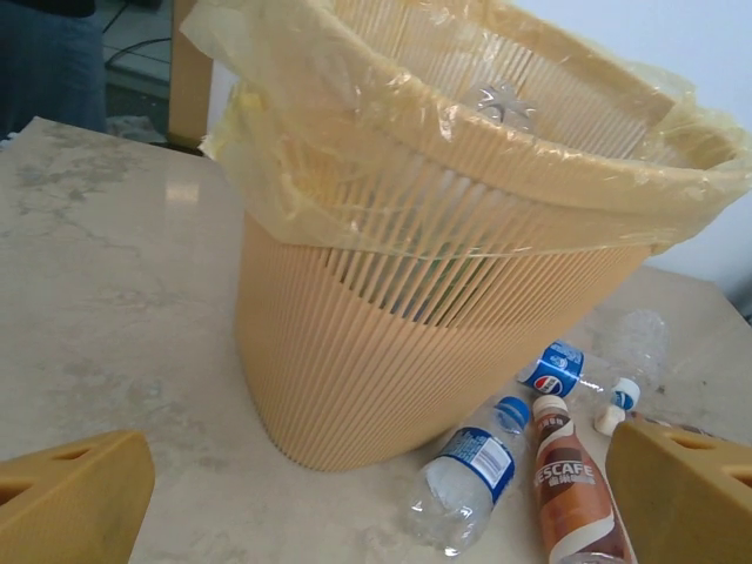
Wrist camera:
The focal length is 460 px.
<question>Name the object, the brown-orange bottle or the bin at [427, 241], that is farther from the gripper's fingertips.</question>
<answer>The brown-orange bottle.</answer>
<question>Which is closer to the robot gripper's fingertips: the blue label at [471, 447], or the blue cap at [521, 411]?</question>
<answer>The blue label.</answer>
